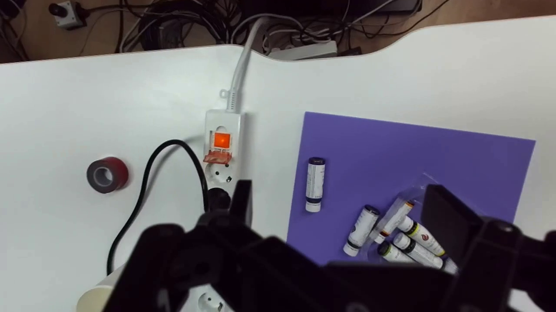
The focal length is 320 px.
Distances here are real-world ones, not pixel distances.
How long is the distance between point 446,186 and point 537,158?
0.423 feet

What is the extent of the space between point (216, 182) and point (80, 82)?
9.78 inches

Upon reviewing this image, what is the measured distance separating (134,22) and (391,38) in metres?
0.911

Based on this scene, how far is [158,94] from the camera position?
463 millimetres

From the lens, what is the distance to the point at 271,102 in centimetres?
45.8

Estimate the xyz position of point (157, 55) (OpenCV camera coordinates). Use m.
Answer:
(-0.174, -0.146, 0.453)

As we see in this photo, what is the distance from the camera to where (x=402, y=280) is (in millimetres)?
90

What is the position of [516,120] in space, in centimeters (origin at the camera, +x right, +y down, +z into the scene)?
(32.7, -5.1, 44.1)

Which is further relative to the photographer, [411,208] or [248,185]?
[411,208]

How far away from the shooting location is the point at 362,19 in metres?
1.076

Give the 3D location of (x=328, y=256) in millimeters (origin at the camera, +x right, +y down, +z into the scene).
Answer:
(76, 155, 499)

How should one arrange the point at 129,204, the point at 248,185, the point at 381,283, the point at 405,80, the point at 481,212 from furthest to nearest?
1. the point at 129,204
2. the point at 481,212
3. the point at 405,80
4. the point at 248,185
5. the point at 381,283

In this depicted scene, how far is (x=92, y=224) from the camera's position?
513 mm

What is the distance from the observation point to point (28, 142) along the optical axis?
0.490 m

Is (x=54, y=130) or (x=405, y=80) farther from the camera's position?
(x=54, y=130)

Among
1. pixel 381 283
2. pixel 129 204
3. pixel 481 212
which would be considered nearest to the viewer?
pixel 381 283

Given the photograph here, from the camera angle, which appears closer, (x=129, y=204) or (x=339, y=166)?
(x=339, y=166)

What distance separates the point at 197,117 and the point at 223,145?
66mm

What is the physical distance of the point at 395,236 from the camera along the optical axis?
47.6cm

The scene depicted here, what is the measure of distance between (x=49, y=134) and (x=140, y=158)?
0.470 ft

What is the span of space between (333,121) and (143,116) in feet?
0.912

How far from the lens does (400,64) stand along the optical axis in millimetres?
436

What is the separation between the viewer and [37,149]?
1.610 ft
